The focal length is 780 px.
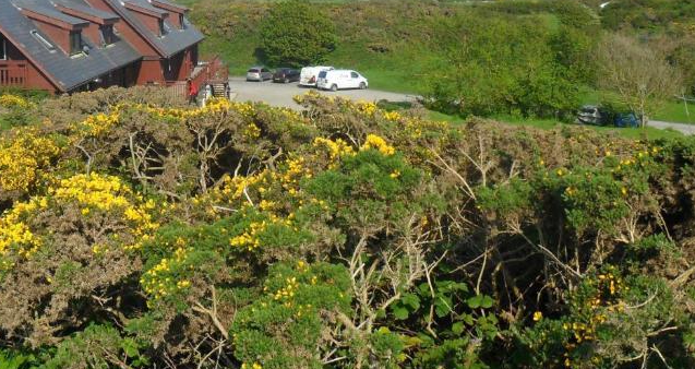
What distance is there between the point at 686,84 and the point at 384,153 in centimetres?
4100

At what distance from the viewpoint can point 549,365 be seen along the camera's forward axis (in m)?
4.79

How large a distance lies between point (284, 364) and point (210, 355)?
61.4 inches

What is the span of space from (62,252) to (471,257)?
3.33 meters

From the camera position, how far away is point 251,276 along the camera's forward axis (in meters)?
5.10

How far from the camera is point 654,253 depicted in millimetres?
4798

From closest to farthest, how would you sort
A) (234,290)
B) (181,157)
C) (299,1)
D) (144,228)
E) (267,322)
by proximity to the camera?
1. (267,322)
2. (234,290)
3. (144,228)
4. (181,157)
5. (299,1)

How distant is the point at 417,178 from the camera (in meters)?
5.25

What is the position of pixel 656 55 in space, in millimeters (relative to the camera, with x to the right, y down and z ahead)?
(15217, -6409, 40011)

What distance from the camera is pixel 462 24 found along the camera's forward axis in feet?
156

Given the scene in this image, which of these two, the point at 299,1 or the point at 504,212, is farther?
the point at 299,1

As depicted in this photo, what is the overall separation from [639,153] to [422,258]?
5.53 feet

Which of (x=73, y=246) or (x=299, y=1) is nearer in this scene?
(x=73, y=246)

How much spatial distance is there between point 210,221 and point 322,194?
5.06ft

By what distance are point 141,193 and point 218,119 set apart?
1.22 m

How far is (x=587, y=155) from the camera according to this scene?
738 centimetres

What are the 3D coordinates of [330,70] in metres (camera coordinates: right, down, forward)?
(-1.22, -7.78, 53.19)

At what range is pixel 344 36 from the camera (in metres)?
73.2

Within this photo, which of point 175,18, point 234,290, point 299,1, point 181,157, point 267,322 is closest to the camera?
point 267,322

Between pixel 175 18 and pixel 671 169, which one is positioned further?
pixel 175 18

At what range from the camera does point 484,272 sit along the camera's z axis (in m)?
6.79

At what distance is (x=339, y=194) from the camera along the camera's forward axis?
16.8 feet

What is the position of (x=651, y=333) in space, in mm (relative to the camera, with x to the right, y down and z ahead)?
(1591, 782, 4247)
